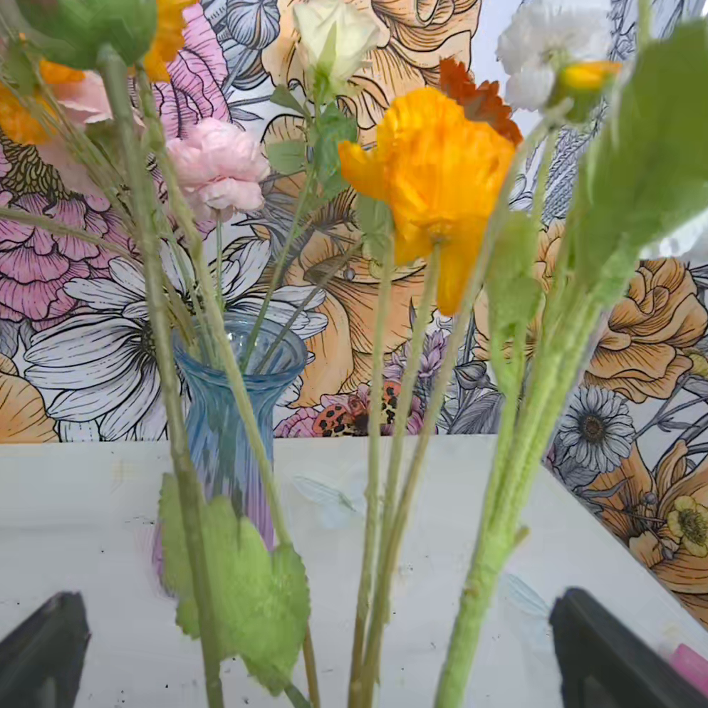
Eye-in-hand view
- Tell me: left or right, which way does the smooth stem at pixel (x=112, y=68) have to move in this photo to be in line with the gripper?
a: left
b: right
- b: right
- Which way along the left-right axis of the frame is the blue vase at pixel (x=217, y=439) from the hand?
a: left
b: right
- a: left
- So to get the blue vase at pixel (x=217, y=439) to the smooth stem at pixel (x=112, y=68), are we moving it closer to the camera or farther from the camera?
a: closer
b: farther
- a: closer
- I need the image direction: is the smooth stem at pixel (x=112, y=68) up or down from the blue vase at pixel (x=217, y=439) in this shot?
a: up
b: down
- a: up
